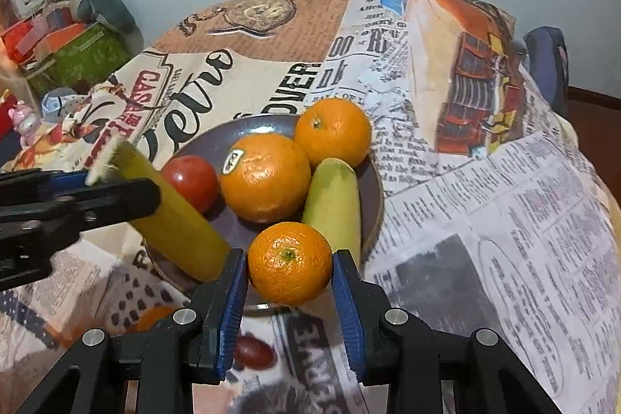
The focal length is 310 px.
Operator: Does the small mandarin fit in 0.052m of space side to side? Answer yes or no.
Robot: yes
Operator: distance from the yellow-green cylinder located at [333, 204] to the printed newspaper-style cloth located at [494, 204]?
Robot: 0.137m
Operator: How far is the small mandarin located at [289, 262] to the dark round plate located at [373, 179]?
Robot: 0.149m
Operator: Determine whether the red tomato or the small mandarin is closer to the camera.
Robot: the small mandarin
